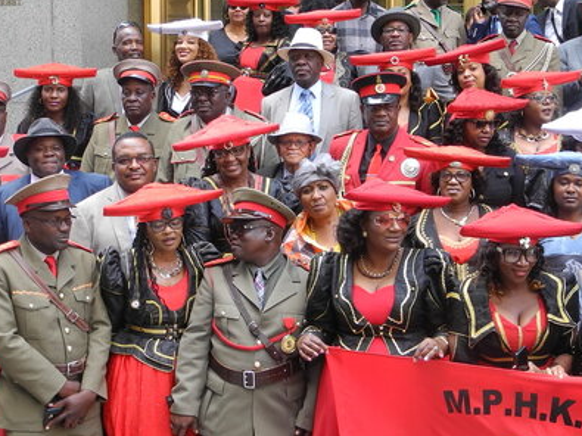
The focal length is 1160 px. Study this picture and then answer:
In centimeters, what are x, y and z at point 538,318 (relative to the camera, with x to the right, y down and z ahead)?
(126, 52, 584)

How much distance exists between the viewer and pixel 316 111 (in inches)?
370

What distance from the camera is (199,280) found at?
21.5 ft

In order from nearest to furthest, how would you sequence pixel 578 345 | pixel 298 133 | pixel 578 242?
pixel 578 345 → pixel 578 242 → pixel 298 133

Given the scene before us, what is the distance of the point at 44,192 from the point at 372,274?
1826mm

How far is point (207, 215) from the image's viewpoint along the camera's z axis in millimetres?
7350

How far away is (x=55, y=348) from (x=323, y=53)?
4220 millimetres

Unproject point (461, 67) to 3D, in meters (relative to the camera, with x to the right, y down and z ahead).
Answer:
(1.36, -1.20, 9.16)

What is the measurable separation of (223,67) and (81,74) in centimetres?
141

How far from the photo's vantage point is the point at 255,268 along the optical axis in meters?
6.34

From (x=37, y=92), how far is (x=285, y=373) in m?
4.35

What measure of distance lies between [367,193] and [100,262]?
160 centimetres

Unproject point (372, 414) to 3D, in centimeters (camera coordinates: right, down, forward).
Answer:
(42, 103, 602)

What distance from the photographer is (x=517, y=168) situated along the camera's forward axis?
313 inches

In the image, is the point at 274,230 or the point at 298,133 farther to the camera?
the point at 298,133

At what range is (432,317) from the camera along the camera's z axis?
19.9 ft

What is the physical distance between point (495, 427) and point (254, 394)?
1.30m

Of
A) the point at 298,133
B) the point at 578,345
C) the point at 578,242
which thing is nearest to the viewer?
the point at 578,345

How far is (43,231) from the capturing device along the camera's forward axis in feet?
20.9

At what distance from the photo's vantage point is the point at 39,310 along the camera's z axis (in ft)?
20.8

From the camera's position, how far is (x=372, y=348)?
6.05 m

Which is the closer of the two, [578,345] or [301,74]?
[578,345]

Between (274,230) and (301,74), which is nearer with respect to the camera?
(274,230)
